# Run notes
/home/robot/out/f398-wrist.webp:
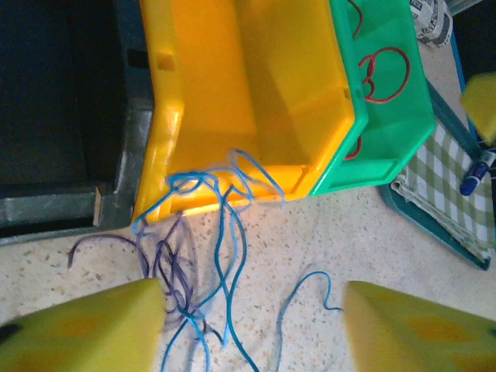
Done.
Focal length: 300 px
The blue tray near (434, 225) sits 38.2 cm from the camera.
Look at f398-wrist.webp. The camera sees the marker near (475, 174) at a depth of 46.8 cm.
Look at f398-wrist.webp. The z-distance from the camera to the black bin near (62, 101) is 15.5 cm.
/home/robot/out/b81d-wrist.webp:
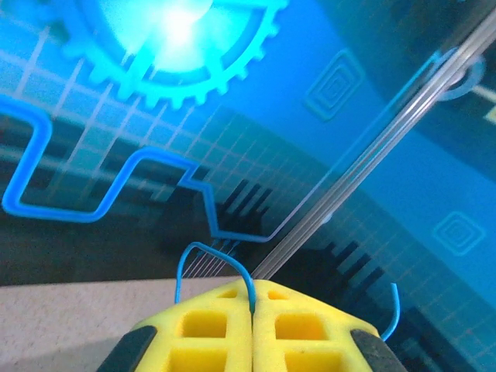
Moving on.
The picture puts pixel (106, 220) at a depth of 47.7 cm.
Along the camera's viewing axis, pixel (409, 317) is 66.3 cm out.
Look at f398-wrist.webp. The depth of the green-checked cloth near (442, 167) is 42.5 cm.
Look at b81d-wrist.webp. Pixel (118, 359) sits 5.4 cm from the camera.
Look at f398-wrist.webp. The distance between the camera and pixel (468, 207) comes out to 45.9 cm.
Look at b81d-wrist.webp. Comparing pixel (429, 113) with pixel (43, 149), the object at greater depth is pixel (429, 113).
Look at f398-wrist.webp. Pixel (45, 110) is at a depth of 15.0 cm.
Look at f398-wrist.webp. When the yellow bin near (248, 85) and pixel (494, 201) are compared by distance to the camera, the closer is the yellow bin near (248, 85).
